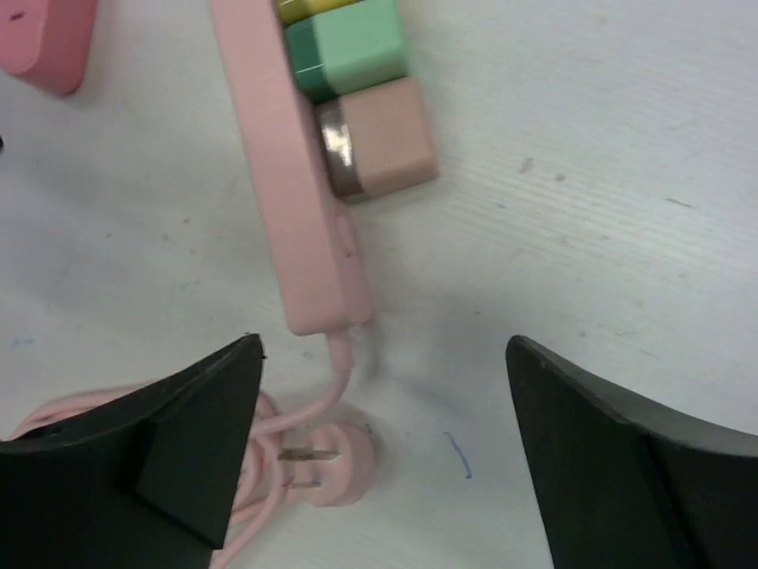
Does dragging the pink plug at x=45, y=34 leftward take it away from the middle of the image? yes
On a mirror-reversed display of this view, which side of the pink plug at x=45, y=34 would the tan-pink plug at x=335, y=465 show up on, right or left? left
